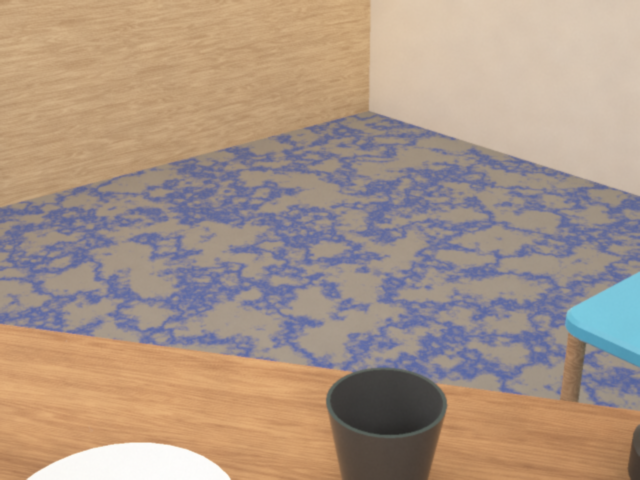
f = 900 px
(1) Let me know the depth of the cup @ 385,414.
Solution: 0.68m
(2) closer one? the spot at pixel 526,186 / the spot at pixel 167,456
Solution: the spot at pixel 167,456
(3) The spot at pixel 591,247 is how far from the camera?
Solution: 2.65m
